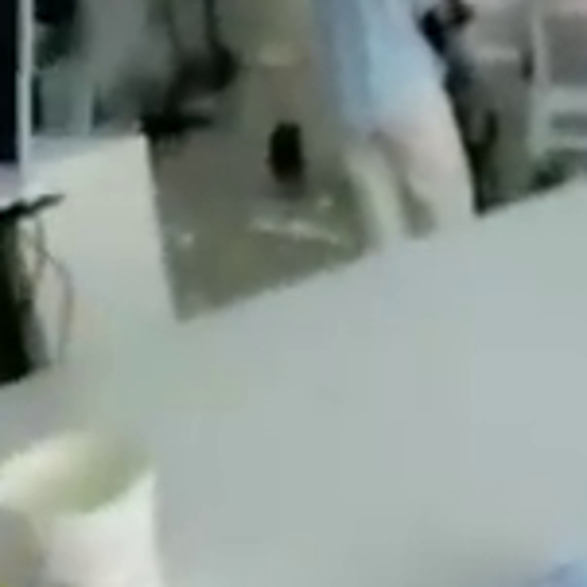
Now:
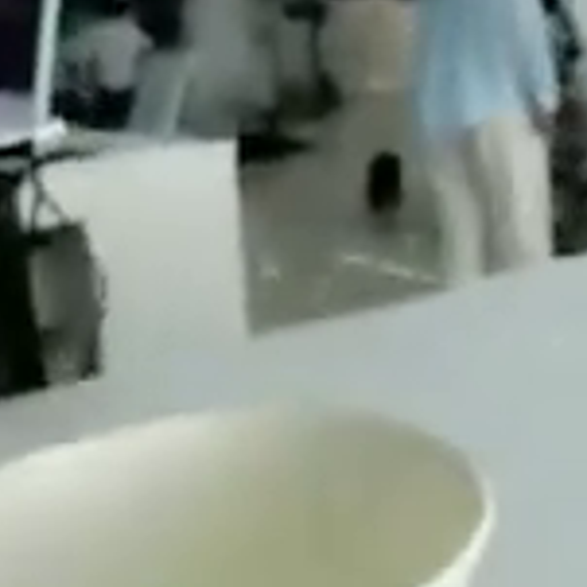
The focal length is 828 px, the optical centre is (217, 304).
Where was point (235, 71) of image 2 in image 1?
[134, 50]
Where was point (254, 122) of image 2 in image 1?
[157, 102]
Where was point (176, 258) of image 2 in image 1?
[101, 247]
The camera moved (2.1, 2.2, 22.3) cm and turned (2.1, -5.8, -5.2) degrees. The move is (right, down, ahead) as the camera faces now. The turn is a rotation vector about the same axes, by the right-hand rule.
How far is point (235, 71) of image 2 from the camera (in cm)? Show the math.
Match in image 1: (134, 50)
Lens distortion: too large to triangulate
Estimated depth ~ 501.5 cm
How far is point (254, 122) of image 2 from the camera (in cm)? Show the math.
Match in image 1: (157, 102)
Lens distortion: small
With the camera's turn undone = (157, 102) rotated by (-2.1, 5.8, 5.2) degrees = (258, 133)
Disparity in y = 133 - 122 = 11 px
Pixels from centre = 133 - 304 = -171 px
Depth = (focal length * move down - pixels from centre * move ahead) / disparity = (828 * 2.2 - (-171) * 22.3) / 11 = (1821.6 - (-3813.3)) / 11 = 5634.9 / 11 = 512.3 cm
